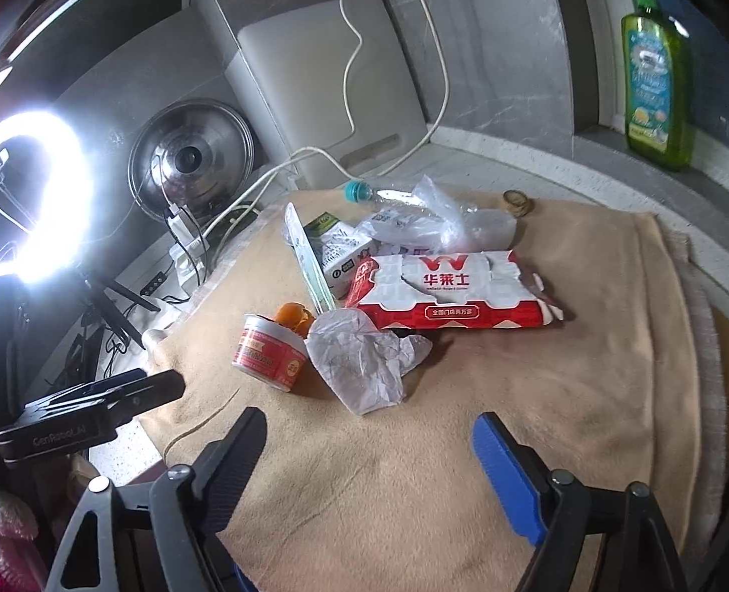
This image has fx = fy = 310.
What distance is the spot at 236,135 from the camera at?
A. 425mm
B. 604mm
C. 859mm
B

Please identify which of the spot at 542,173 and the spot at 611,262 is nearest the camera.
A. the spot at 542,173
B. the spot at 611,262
B

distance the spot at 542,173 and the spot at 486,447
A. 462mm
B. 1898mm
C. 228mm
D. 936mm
A

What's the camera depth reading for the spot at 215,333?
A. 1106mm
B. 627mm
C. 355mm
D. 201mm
C

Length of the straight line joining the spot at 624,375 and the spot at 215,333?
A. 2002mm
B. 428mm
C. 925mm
B

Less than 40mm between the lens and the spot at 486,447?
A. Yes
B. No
B

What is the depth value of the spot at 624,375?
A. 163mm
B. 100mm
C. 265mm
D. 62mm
A

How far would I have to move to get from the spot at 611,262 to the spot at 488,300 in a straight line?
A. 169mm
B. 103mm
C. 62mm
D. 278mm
A

